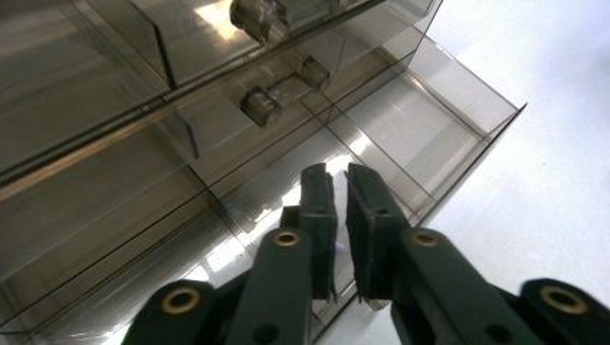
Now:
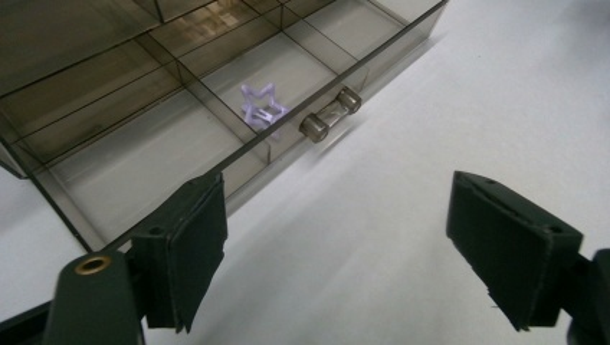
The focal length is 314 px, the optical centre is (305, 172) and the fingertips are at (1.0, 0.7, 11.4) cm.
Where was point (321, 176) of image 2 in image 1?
[375, 341]
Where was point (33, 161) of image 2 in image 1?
[23, 336]
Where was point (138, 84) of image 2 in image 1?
[160, 222]
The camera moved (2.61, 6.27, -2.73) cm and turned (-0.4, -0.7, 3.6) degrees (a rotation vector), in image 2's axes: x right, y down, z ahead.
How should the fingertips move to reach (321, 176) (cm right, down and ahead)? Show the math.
Match in image 1: (375, 341)
Lens distortion: small
Corrected for the turn = (375, 341) rotated by (0.4, 0.7, -3.6) degrees = (389, 334)
Disparity in y = 334 − 176 = 158 px
Pixels from centre = 334 − 172 = 162 px
Depth = (focal length × move down − pixels from centre × move ahead) / disparity = (314 × 6.27 − 162 × (-2.73)) / 158 = (1968.78 − (-442.26)) / 158 = 2411.04 / 158 = 15.3 cm
Right of the camera = (x − centre x) × depth / focal length = (321 − 305) × 15.3 / 314 = 0.8 cm
Down from the camera = (y − centre y) × depth / focal length = (176 − 172) × 15.3 / 314 = 0.2 cm
From the fingertips = (right, down, depth) − fingertips = (0.8, 0.2, 15.3) − (1.0, 0.7, 11.4) = (-0.2, -0.5, 3.9) cm
Between the fingers? no
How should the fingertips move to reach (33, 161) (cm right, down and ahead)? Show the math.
Match in image 1: (23, 336)
Lens distortion: small
Corrected for the turn = (23, 336) rotated by (0.4, 0.7, -3.6) degrees = (41, 348)
Disparity in y = 348 − 161 = 187 px
Pixels from centre = 348 − 172 = 176 px
Depth = (focal length × move down − pixels from centre × move ahead) / disparity = (314 × 6.27 − 176 × (-2.73)) / 187 = (1968.78 − (-480.48)) / 187 = 2449.26 / 187 = 13.1 cm
Right of the camera ≈ -11.5 cm
Down from the camera ≈ -0.5 cm
From the fingertips = (right, down, depth) − fingertips = (-11.5, -0.5, 13.1) − (1.0, 0.7, 11.4) = (-12.5, -1.2, 1.7) cm
Between the fingers? no
